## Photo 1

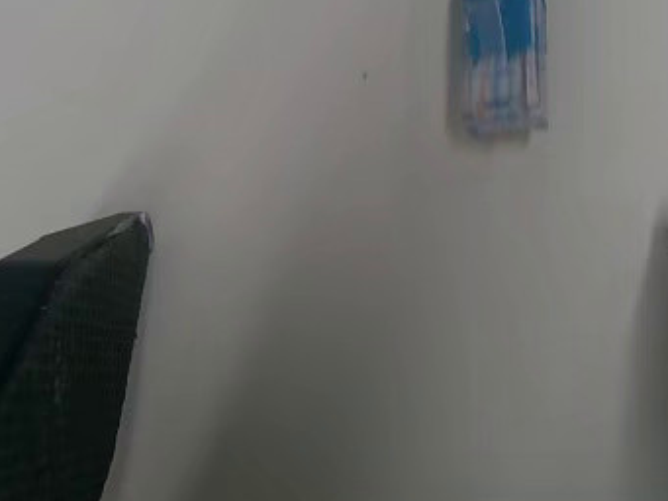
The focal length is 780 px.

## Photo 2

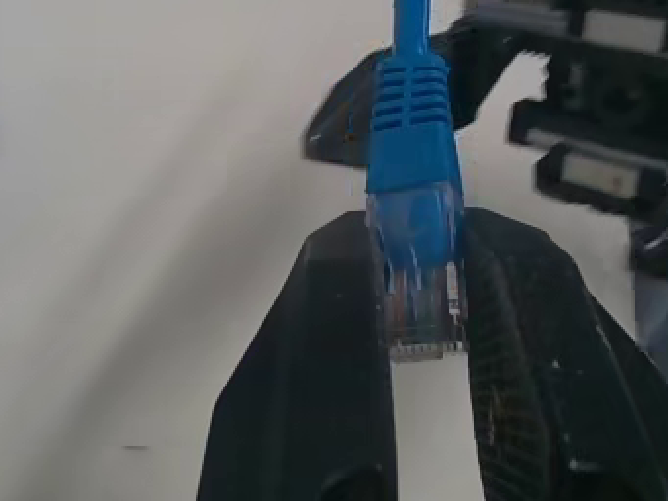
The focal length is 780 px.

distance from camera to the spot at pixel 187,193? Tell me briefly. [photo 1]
I'd say 0.108 m.
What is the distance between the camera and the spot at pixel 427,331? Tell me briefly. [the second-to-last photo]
0.100 m or so.
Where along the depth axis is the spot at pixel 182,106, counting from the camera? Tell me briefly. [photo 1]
0.111 m or so.
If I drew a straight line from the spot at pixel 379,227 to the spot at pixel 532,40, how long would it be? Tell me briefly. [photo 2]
Around 0.122 m, point to point.
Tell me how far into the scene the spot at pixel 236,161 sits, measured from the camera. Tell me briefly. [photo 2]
0.311 m, roughly.
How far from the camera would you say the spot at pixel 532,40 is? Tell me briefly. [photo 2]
The depth is 0.193 m.
